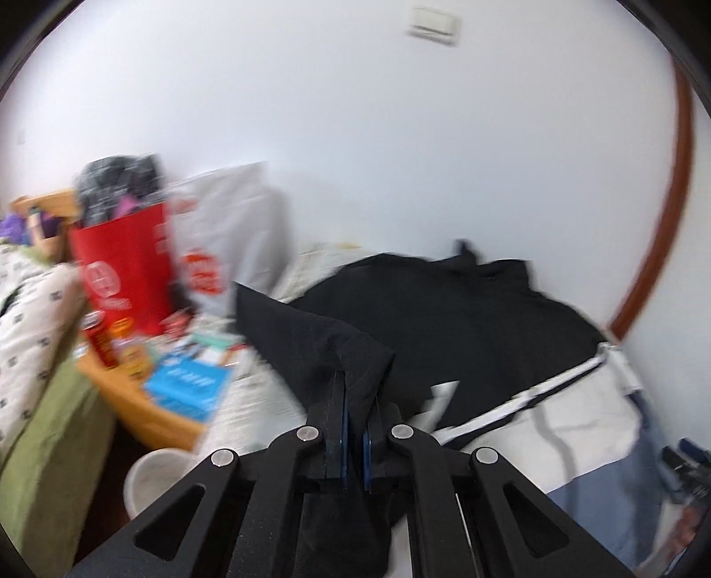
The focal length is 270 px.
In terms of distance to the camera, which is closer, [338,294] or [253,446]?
[253,446]

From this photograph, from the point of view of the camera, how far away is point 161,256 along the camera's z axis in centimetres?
47.1

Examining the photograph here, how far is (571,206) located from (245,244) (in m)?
0.725

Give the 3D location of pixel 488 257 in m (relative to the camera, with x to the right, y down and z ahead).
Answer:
(0.313, -0.114, 0.560)

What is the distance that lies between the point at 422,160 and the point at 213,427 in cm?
54.0

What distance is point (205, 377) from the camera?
1.287ft

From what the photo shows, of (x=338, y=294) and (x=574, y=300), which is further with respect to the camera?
(x=574, y=300)

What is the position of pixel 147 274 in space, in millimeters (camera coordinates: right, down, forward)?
(-404, -66, 439)

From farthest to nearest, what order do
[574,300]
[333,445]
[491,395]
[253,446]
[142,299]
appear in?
[574,300] → [142,299] → [491,395] → [253,446] → [333,445]

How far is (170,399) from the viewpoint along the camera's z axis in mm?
360

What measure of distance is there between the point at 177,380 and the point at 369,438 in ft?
1.389

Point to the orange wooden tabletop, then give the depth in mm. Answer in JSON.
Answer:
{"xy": [133, 387], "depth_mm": 393}

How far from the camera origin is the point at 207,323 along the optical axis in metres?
0.539

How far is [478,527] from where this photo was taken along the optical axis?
0.045 meters

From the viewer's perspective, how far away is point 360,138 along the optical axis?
452 millimetres

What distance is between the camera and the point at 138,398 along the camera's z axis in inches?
15.04

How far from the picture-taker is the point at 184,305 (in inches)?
21.32

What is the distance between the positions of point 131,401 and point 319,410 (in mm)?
531
